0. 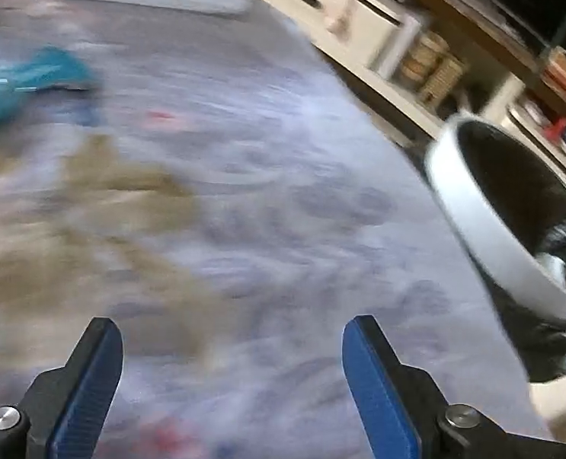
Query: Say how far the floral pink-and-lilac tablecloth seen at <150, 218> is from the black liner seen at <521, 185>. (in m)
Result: About 0.366 metres.
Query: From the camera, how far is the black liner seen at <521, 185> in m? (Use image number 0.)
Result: About 0.425 metres.
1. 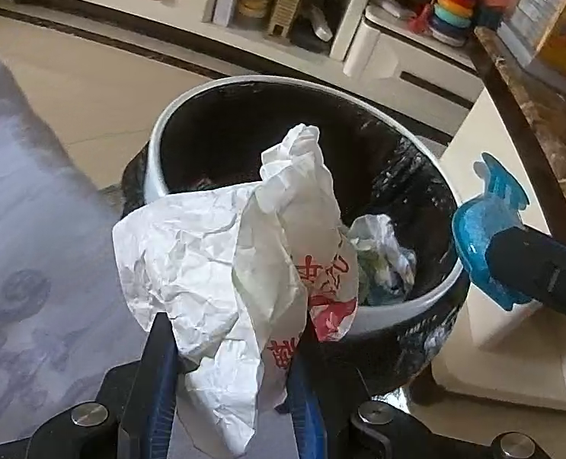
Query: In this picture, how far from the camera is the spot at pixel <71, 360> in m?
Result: About 0.186 metres.
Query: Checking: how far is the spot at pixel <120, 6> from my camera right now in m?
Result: About 1.173 metres.
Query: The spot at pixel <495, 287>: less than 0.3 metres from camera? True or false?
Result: True.
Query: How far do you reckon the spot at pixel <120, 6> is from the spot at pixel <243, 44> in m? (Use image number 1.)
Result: About 0.366 metres.
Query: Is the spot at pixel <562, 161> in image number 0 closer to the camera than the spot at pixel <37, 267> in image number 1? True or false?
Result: False.
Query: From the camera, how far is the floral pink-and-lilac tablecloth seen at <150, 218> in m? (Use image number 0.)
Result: About 0.198 metres.
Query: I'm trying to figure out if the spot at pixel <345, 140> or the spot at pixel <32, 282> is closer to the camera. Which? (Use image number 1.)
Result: The spot at pixel <32, 282>.
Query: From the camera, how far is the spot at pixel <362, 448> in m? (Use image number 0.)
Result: About 0.177 metres.
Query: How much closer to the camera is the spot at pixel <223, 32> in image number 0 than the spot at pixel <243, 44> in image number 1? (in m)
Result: 0.869 metres.
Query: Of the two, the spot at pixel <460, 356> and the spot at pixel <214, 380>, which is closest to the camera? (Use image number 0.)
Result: The spot at pixel <214, 380>.
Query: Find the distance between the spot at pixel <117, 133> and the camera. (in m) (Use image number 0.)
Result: About 0.219 metres.
